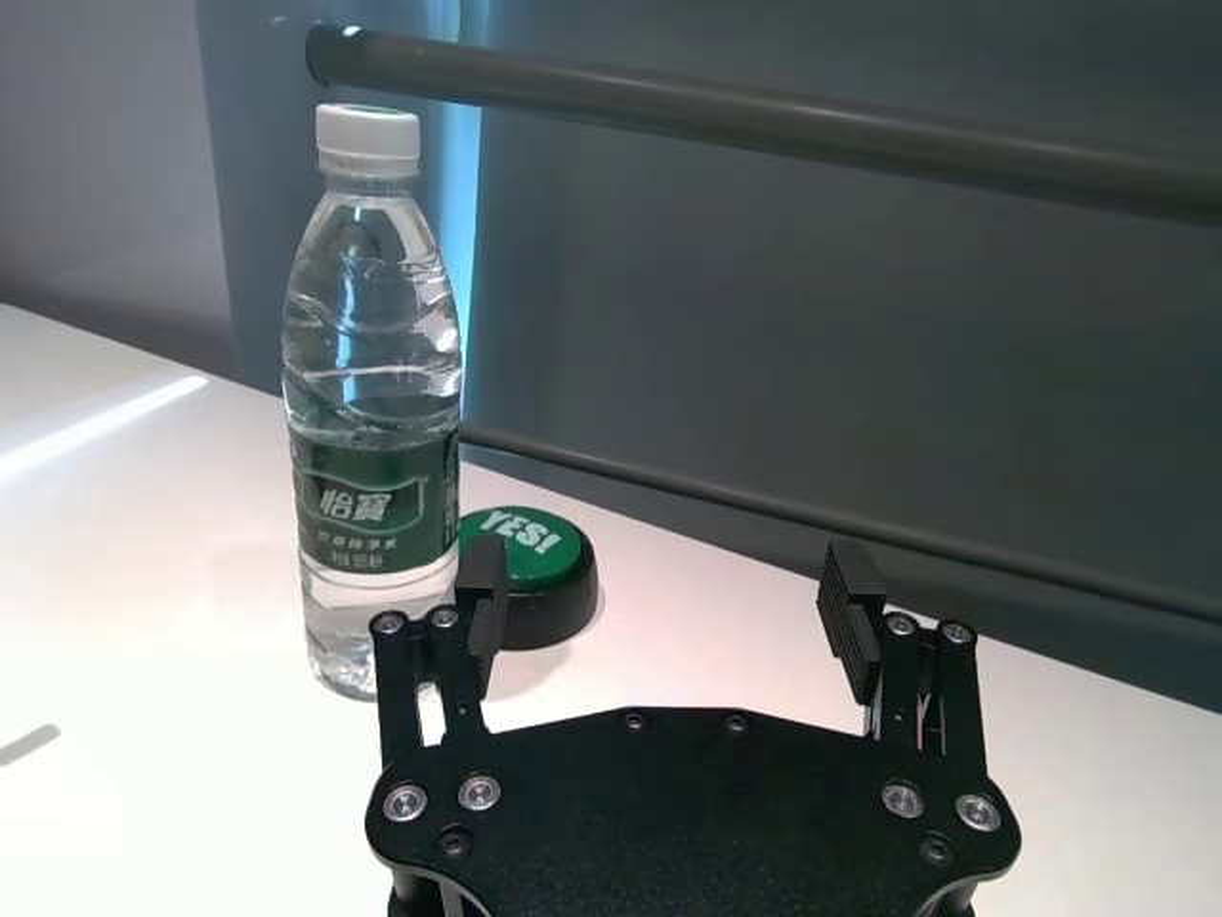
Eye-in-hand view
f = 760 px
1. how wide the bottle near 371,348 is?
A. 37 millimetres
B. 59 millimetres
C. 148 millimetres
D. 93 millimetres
B. 59 millimetres
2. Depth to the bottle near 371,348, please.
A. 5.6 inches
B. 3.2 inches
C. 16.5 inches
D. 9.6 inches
D. 9.6 inches
